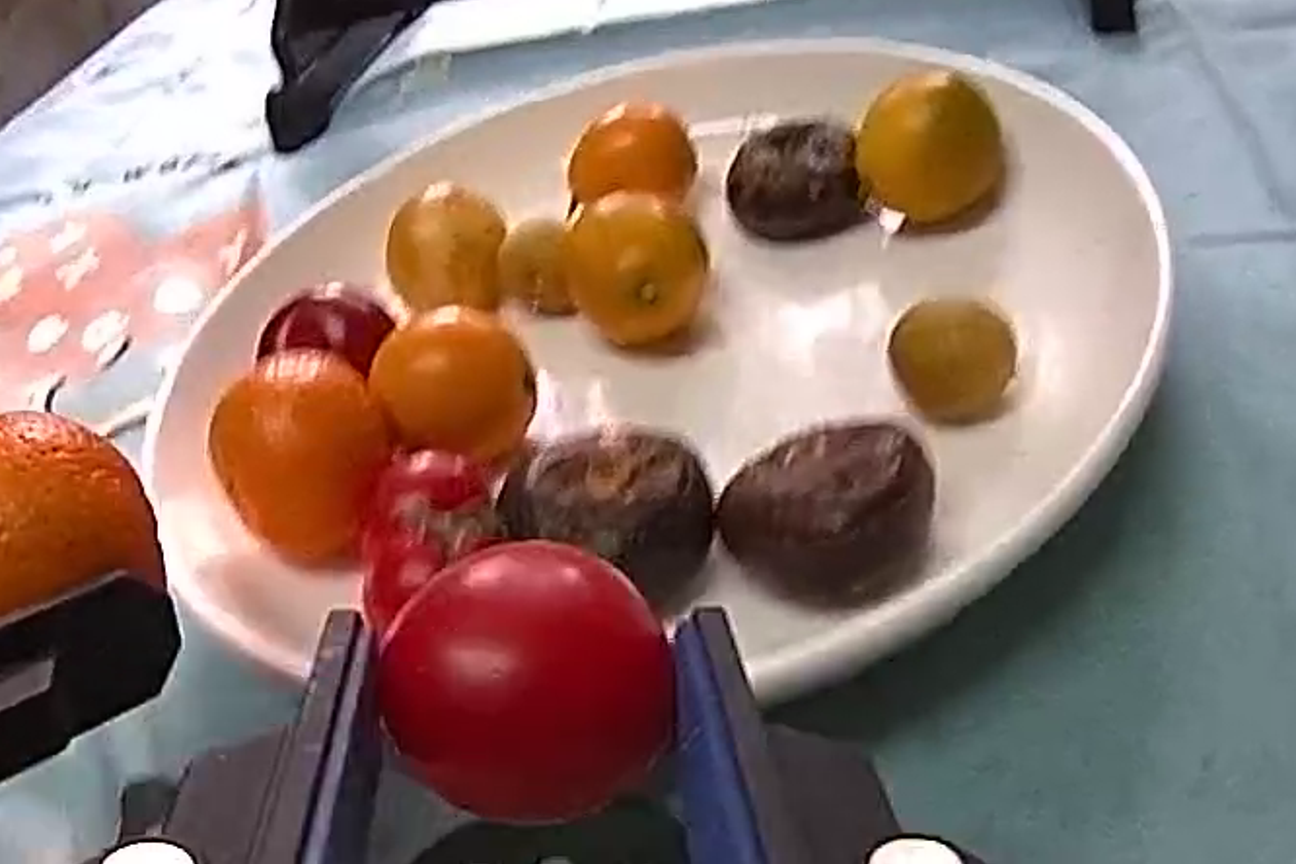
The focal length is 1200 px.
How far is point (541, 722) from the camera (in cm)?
11.3
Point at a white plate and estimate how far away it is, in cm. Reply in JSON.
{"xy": [1075, 263], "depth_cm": 27.2}
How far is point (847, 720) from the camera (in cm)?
21.2
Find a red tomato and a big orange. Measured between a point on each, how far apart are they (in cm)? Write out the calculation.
Red tomato: pixel (524, 676), depth ≈ 11.4 cm
Big orange: pixel (26, 510), depth ≈ 15.1 cm
Gap in the image plane ≈ 6.9 cm
Depth gap = 15.1 - 11.4 = 3.7 cm
Total distance = √(gap in the image plane² + depth gap²) = √(6.9² + 3.7²) = 7.8 cm
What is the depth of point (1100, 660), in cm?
20.1
